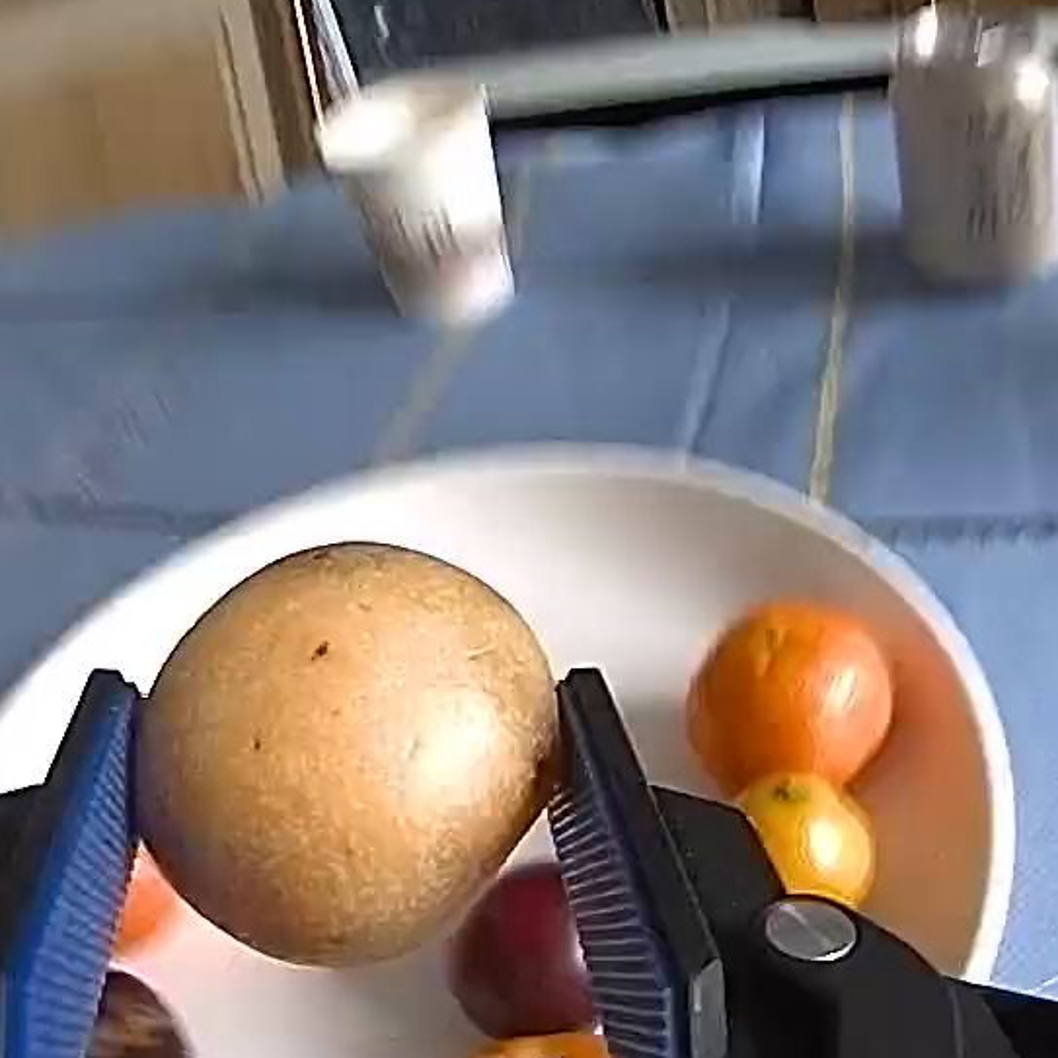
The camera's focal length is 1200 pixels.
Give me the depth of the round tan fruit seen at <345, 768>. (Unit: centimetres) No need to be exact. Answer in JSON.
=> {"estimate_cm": 11}
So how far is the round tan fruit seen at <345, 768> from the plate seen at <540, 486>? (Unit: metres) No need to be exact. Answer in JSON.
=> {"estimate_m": 0.25}
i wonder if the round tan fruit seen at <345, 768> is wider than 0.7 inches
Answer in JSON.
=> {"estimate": true}
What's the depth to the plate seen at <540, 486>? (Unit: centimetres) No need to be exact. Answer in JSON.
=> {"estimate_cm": 35}
